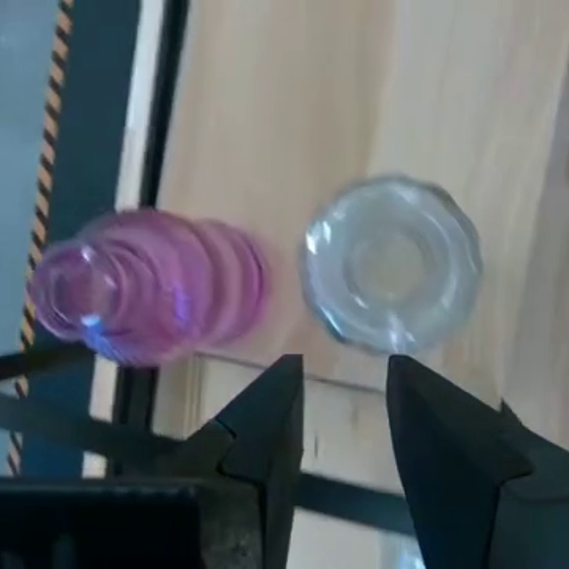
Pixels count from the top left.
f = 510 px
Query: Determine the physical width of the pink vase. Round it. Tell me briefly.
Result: The real width of the pink vase is roughly 0.06 m.
